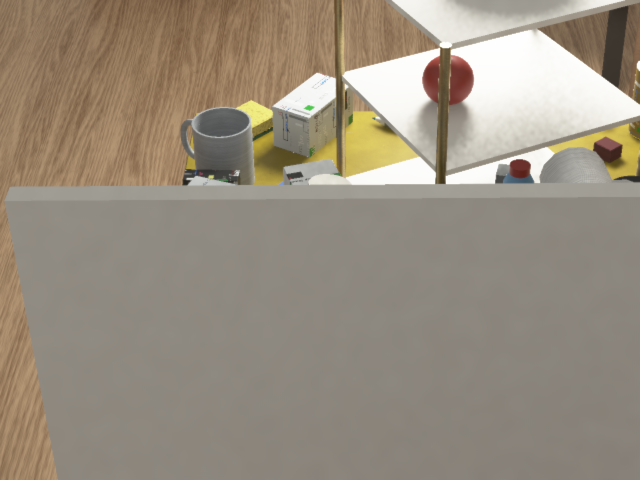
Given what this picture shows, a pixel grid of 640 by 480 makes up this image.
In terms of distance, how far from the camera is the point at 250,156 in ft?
6.57

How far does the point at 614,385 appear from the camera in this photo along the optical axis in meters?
1.15

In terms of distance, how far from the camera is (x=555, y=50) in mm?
1965

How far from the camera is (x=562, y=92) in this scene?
1865 mm

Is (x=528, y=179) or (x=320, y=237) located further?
(x=528, y=179)

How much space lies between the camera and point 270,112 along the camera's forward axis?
2.15m

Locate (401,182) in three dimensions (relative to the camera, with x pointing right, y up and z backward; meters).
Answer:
(0.122, 0.086, -2.017)

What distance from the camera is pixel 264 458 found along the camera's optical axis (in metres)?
1.21

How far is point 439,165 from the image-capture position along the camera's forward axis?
169.4 centimetres

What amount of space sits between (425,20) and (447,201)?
2.157 feet

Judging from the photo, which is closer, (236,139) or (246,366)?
(246,366)

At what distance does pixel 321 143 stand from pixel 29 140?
1.56 meters

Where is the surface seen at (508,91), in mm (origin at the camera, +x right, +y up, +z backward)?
(262, 207, -1870)

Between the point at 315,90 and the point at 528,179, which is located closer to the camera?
the point at 528,179

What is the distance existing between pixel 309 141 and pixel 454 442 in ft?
3.12

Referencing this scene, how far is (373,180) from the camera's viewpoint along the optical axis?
6.636ft

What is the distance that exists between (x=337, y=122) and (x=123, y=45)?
2.05m
